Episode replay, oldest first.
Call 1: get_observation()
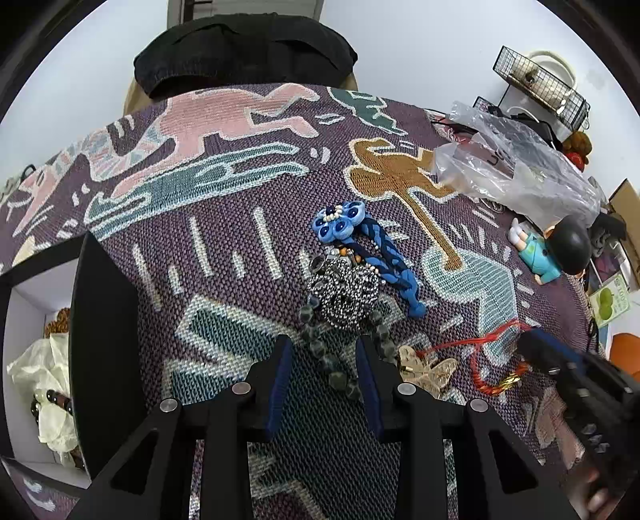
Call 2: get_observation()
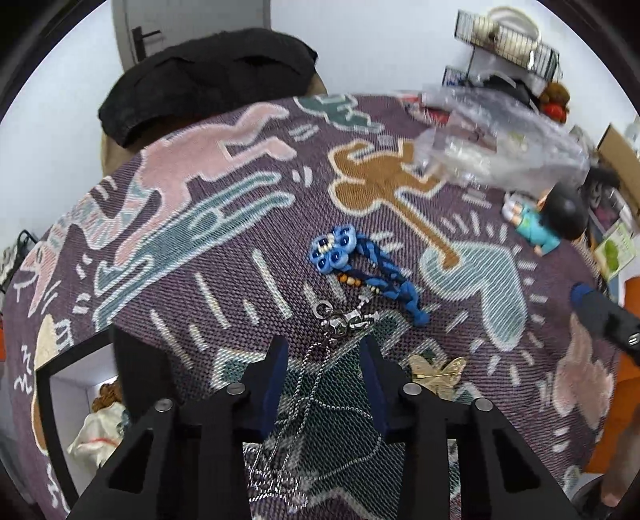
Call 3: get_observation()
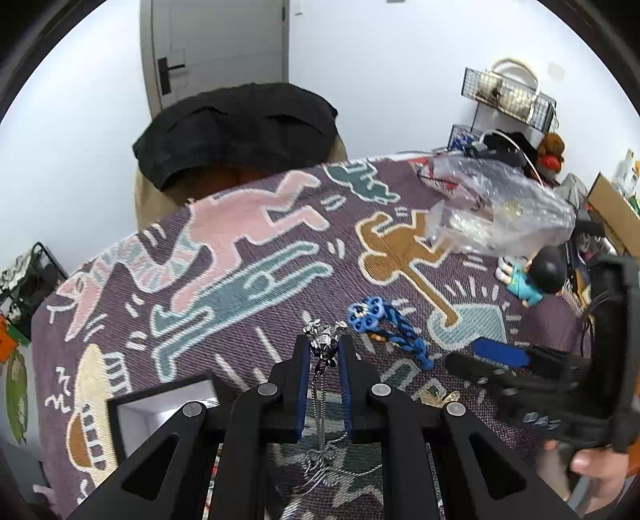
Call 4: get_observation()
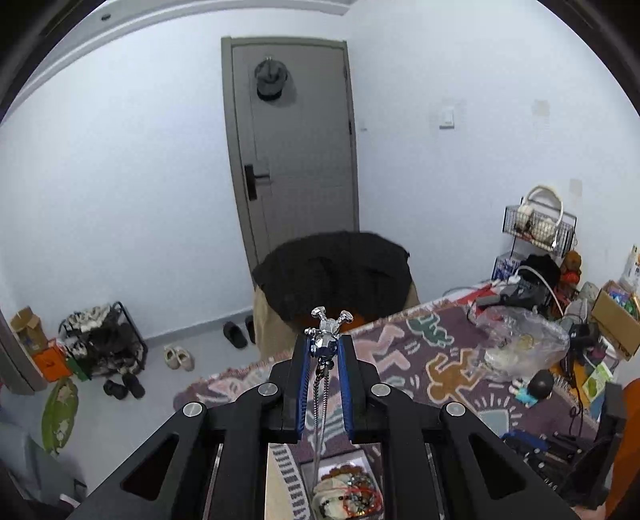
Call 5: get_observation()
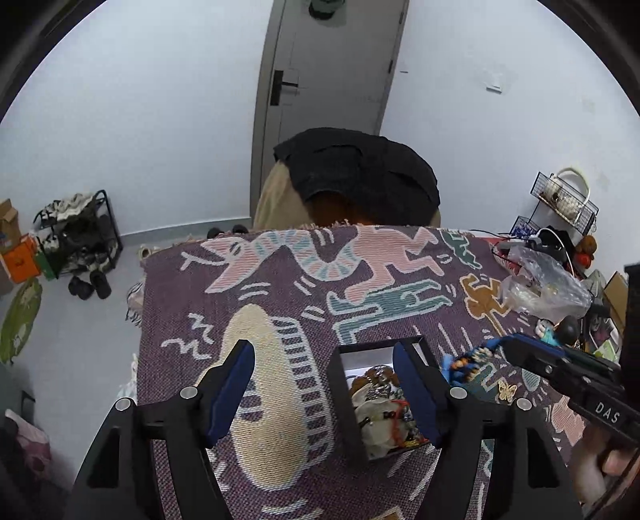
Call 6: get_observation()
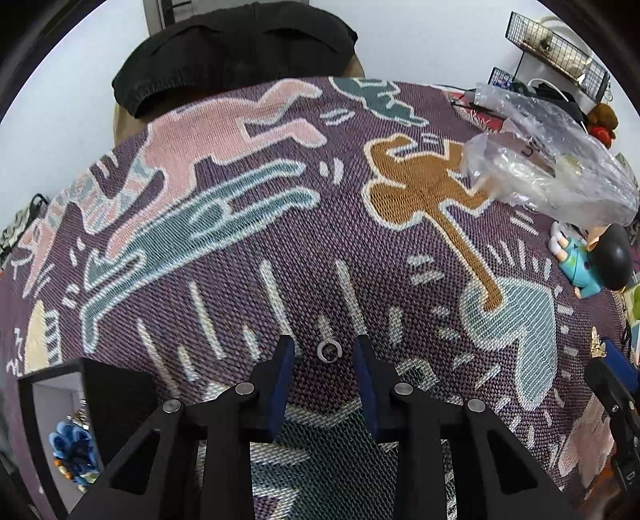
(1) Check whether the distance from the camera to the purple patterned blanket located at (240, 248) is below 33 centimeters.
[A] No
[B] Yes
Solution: B
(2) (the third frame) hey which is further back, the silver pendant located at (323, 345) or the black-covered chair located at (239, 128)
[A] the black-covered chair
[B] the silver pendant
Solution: A
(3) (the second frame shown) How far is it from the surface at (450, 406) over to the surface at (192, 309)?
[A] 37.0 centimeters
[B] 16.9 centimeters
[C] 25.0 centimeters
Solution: B
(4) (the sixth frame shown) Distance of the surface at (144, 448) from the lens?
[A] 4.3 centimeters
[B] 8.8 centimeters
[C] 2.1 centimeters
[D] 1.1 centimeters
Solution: A
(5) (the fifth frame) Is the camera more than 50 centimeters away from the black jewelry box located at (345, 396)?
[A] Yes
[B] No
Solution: B
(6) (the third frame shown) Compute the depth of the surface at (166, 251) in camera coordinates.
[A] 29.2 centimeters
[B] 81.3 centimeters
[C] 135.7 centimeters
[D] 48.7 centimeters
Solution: A
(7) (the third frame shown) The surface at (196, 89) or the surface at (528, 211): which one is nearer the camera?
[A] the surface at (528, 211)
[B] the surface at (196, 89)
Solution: A
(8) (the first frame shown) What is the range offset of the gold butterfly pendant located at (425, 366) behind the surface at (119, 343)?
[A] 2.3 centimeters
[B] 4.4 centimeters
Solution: B
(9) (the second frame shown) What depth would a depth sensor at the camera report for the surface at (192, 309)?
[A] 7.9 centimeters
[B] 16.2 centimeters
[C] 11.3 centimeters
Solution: B
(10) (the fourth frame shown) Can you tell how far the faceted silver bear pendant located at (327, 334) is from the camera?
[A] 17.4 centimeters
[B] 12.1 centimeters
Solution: B
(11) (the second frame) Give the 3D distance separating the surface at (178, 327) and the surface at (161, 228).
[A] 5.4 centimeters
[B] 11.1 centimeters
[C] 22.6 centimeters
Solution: B
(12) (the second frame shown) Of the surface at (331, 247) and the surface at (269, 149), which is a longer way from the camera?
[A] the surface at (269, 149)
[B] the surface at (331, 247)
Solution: A
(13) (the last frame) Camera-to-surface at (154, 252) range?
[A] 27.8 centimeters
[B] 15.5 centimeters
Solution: B
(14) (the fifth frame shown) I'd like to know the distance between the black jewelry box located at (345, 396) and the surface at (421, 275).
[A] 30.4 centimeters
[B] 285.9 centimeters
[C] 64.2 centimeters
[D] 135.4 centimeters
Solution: A
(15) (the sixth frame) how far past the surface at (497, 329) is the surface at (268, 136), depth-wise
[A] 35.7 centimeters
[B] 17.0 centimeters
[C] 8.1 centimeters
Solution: C
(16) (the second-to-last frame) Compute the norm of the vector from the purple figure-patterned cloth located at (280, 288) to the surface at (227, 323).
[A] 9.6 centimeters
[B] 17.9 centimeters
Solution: A
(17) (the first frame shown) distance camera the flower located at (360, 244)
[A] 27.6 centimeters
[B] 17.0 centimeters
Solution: B
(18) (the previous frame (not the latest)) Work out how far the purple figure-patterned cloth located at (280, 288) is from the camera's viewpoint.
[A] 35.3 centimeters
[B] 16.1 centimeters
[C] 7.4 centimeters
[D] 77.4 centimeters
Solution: A
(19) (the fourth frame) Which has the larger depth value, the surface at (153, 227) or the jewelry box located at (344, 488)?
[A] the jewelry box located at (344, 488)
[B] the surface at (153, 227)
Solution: B
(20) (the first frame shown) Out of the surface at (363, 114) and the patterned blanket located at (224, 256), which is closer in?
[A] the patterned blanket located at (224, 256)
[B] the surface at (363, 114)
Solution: A
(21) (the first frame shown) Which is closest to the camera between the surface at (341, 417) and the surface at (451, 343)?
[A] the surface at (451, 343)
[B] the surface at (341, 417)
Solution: B
